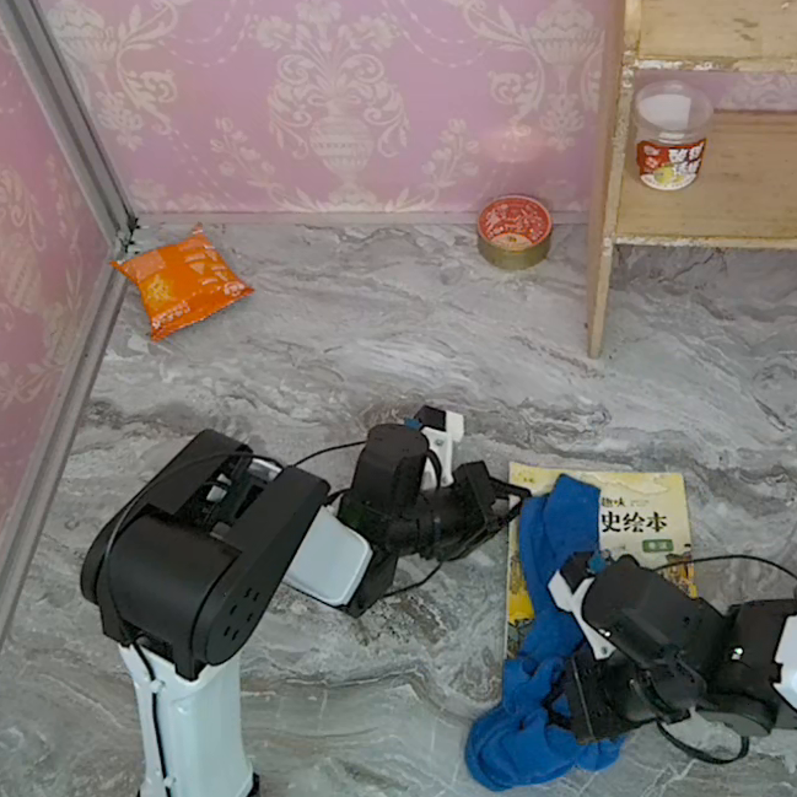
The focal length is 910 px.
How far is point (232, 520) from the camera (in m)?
0.540
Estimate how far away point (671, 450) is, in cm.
100.8
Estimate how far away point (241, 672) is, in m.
0.847
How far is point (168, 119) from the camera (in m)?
1.155
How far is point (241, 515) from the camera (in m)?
0.548
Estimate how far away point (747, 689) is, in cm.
61.4
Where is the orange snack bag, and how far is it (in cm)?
(182, 283), 111.5 cm
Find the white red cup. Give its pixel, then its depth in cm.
(672, 117), 94.9 cm
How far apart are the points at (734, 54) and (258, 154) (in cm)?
67.4
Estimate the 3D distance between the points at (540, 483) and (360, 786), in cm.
32.9
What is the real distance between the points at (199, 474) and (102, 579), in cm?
8.0
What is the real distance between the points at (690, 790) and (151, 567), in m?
0.524
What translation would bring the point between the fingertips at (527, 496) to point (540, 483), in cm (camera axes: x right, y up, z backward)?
1.4, 1.4, -0.3
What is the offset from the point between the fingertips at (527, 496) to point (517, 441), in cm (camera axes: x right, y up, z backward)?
-1.0, 5.0, -5.4
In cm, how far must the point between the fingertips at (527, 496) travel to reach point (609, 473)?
9.5
